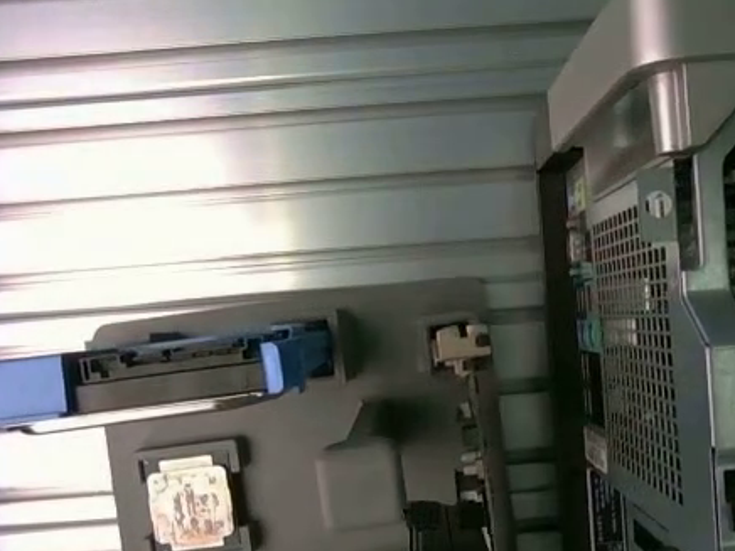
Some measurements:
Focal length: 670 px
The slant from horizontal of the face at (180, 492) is 3°.
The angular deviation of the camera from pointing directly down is 7°.
